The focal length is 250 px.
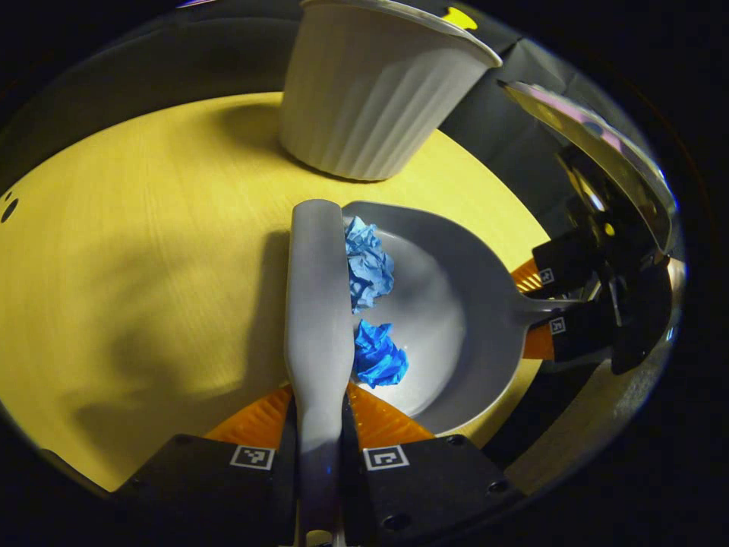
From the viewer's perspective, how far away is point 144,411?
3.55 inches

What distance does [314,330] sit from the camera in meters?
0.114

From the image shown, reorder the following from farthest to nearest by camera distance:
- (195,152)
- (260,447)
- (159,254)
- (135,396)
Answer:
(195,152) > (159,254) > (135,396) > (260,447)

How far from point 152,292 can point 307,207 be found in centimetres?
13.8

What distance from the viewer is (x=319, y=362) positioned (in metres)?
0.107

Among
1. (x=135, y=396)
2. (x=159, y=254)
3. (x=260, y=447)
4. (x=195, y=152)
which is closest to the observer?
(x=260, y=447)

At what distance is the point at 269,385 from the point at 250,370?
1.8 cm

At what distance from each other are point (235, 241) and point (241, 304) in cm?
6.2

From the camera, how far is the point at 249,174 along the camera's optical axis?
21.2cm

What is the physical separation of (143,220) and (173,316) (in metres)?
0.111

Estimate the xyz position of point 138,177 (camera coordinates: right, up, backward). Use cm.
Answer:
(-24.0, 12.6, -15.8)

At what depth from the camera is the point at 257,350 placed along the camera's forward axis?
0.148 m

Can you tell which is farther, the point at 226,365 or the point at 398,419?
the point at 226,365

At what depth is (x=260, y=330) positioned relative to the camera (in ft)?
0.508

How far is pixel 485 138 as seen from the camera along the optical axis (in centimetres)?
41.0

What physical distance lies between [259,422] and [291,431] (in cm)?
1.6

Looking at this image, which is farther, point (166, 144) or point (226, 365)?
point (166, 144)

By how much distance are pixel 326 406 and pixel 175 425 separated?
0.122 m

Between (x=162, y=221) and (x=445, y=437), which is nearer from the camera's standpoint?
(x=445, y=437)

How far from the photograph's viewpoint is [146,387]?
0.100 meters

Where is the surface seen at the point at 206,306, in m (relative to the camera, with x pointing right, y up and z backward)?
(-0.113, -0.027, -0.146)

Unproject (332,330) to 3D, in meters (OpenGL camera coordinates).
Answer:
(-0.015, -0.032, -0.116)

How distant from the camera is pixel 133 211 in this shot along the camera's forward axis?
0.471 feet
